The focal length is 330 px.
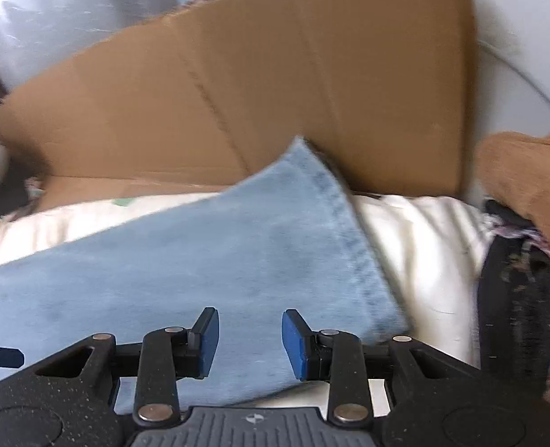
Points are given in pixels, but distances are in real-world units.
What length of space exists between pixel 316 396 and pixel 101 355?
0.16 m

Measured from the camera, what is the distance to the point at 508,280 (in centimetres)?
16.2

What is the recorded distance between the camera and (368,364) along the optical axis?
0.264 ft

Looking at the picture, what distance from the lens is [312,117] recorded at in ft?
0.93

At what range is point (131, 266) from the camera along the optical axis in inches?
12.37

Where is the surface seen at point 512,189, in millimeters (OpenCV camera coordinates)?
(141, -21, 158)

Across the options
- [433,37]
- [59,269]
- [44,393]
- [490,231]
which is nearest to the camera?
[44,393]

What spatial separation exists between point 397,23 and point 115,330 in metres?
0.33

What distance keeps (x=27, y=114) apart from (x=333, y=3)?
1.980ft

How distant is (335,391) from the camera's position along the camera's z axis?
62 mm

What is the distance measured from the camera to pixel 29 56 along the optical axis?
0.41 meters

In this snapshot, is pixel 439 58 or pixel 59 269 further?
pixel 59 269

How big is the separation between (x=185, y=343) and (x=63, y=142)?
590mm

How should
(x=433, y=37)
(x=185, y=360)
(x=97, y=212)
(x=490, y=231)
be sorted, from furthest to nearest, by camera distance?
(x=97, y=212)
(x=490, y=231)
(x=433, y=37)
(x=185, y=360)

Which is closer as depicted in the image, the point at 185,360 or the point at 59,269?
the point at 185,360

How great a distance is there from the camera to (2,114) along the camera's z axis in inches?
19.71

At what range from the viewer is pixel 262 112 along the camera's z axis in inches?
11.71

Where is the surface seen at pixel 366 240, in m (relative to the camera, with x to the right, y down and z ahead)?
(0.070, 0.013, 0.246)

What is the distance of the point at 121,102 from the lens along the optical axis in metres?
0.37

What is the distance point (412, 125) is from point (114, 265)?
1.050ft

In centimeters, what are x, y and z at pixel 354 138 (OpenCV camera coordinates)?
(7.2, -7.6, 28.2)

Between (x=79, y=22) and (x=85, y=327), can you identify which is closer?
(x=85, y=327)

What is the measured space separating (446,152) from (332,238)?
4.92 inches
